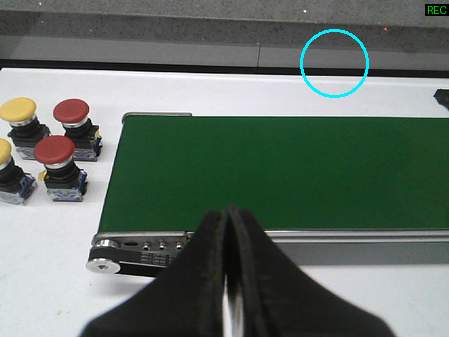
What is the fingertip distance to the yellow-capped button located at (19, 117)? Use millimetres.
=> 355 mm
